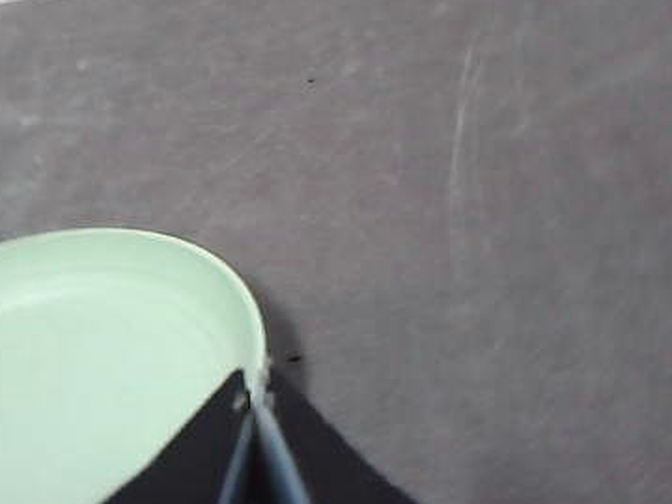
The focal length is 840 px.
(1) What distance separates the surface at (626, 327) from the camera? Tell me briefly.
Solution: Roughly 30.4 centimeters.
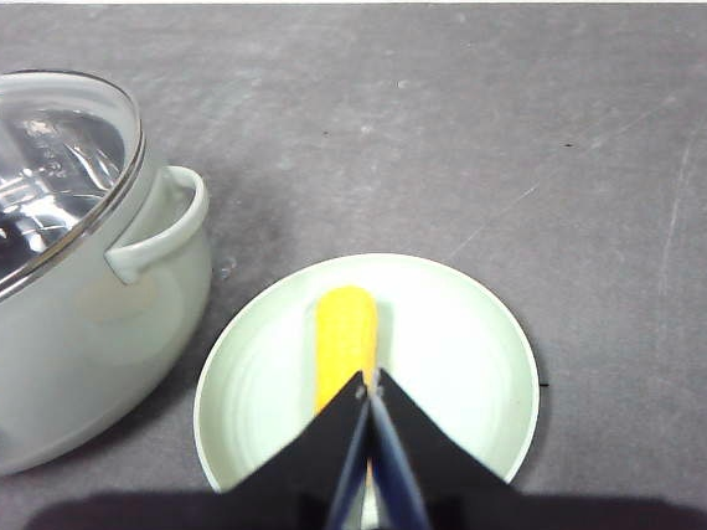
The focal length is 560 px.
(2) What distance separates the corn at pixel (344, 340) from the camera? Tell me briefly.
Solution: Roughly 33.1 centimeters.
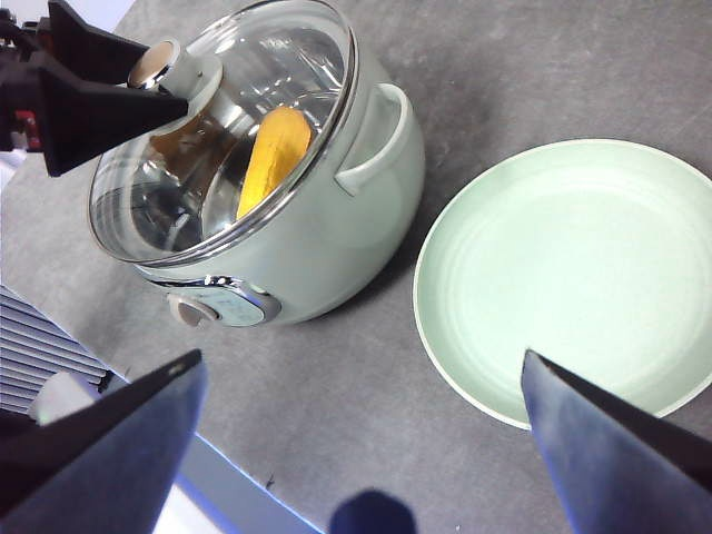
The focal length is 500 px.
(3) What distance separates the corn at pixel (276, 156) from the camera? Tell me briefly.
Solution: Roughly 40.8 centimeters.
